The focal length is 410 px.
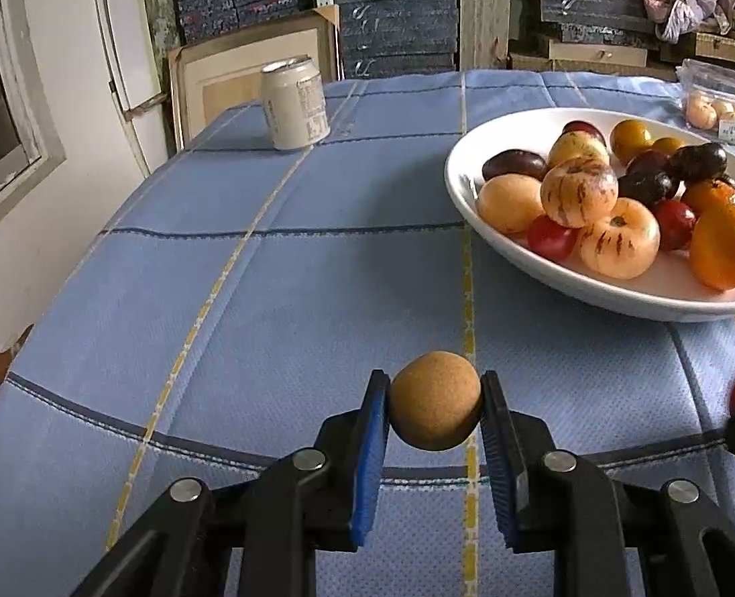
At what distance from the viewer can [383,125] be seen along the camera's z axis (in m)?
0.421

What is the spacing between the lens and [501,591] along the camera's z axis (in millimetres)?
111

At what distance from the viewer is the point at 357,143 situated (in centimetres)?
39.0

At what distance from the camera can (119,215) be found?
35.1cm

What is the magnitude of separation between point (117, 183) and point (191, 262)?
120.7cm

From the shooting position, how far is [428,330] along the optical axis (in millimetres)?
204

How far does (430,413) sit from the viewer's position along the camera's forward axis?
101mm

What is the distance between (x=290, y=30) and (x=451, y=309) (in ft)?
4.154

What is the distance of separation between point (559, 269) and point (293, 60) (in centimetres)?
35.6

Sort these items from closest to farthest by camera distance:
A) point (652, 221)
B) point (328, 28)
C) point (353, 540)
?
point (353, 540) → point (652, 221) → point (328, 28)

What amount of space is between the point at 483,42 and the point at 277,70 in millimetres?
1064

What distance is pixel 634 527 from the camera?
56 millimetres

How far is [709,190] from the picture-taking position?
17.7 centimetres

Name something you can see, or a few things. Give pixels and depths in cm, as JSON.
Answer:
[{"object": "tan ball-shaped fruit", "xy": [435, 400], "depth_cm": 10.2}, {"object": "can", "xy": [294, 103], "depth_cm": 36.7}]

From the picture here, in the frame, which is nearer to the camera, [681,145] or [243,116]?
[681,145]

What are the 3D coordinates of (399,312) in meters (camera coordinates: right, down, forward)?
(0.017, 0.007, 0.216)

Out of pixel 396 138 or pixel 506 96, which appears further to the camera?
pixel 506 96

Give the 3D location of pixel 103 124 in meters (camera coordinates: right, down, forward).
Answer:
(-0.897, -0.541, 1.067)
